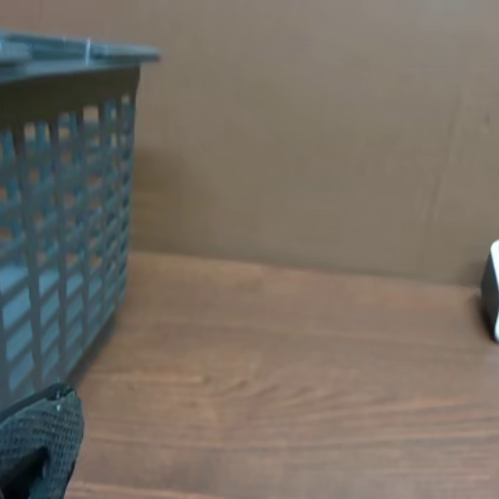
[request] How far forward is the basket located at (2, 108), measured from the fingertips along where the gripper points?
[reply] About 5.6 inches along the axis.
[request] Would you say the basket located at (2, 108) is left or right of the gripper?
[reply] The answer is left.
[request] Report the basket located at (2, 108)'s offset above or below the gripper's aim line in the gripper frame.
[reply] The gripper should go 1.6 inches up.
